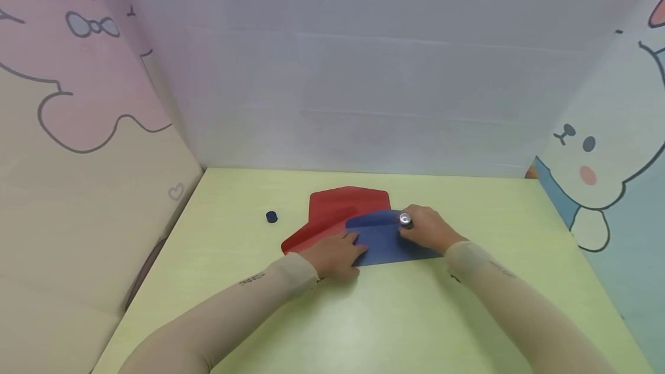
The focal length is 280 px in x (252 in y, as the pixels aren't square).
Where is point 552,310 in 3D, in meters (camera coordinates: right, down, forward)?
(0.307, 0.191, 0.379)

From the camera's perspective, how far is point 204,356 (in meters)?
0.365

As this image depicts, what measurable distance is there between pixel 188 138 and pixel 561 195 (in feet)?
3.255

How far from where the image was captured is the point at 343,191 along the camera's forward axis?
778 millimetres

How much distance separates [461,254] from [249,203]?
52.9 cm

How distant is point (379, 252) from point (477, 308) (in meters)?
0.234

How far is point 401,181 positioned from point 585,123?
478mm

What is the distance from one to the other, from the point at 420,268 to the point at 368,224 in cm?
16.6

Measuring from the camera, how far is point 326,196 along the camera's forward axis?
0.770 m

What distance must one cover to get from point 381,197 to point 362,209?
0.223 feet

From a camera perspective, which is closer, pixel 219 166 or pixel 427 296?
pixel 427 296

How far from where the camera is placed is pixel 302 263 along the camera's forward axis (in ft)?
1.636

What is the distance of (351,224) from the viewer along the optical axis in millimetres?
709

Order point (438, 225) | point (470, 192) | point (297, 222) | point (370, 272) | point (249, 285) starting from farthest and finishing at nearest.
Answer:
point (470, 192) → point (297, 222) → point (370, 272) → point (438, 225) → point (249, 285)

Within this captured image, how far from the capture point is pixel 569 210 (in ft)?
2.185

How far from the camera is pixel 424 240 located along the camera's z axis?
1.914 feet

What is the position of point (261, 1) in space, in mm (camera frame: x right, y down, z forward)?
(-139, -405, 558)

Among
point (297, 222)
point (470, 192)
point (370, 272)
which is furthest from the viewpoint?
point (470, 192)

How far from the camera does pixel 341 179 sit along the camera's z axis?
2.653ft

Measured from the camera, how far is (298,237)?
0.684 metres

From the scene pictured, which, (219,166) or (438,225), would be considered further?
(219,166)

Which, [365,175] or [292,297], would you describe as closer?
[292,297]

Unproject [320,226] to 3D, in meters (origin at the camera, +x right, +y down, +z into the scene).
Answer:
(-0.029, 0.108, 0.708)
